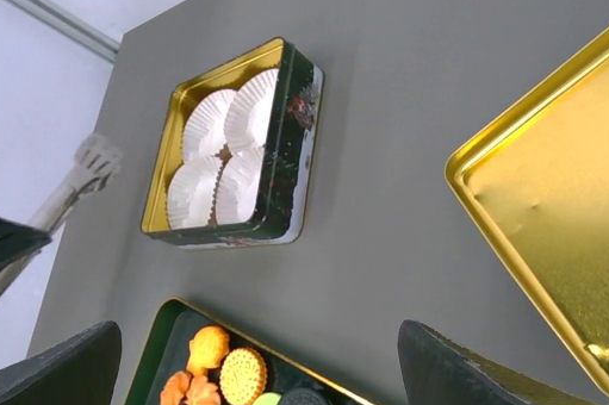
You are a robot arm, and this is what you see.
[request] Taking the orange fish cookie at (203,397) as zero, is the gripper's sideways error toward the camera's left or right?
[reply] Right
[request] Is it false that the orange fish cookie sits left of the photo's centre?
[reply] No
